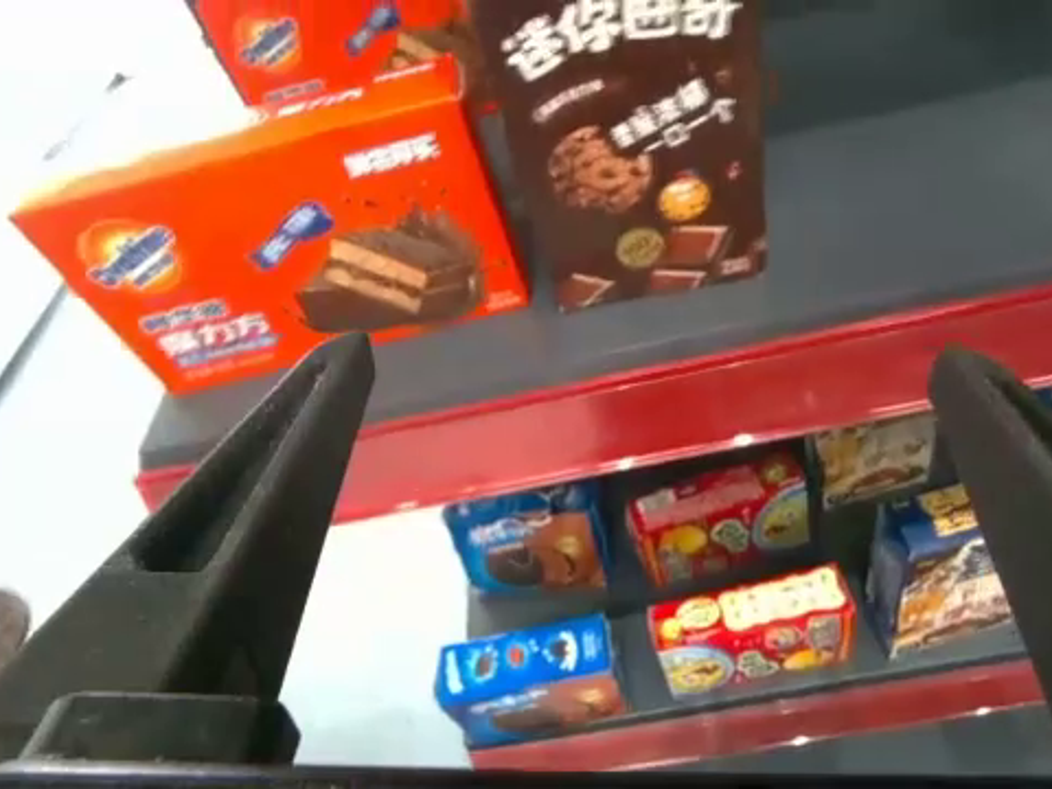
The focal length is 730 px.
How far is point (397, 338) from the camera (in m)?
0.312
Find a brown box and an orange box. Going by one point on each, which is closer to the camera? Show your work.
Brown box: at (625, 88), depth ≈ 23.3 cm
Orange box: at (283, 233), depth ≈ 27.5 cm
Depths: 23.3 < 27.5
Closer to the camera: brown box
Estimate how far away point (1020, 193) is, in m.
0.299
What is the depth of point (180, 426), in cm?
30.5
